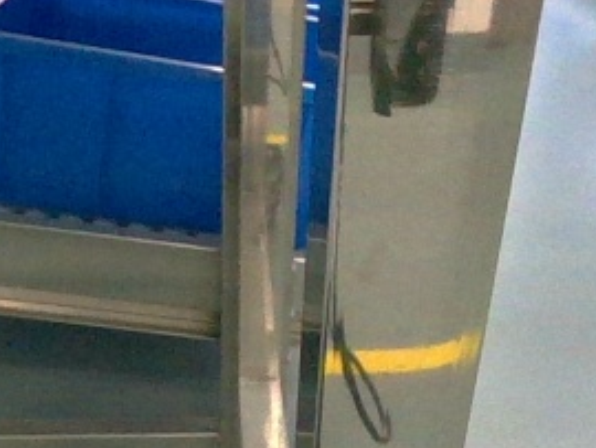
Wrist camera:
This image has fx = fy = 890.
Work out whether the surface at column 18, row 305 or the surface at column 246, row 420 is the more distant one. the surface at column 18, row 305
I'd like the distance from the camera to the surface at column 230, row 76. I need it in metres. Roughly is fine. 0.78 m
Let me check the distance from the surface at column 230, row 76 to the surface at column 60, row 195. I need it in metres. Roughly is fine. 0.24 m
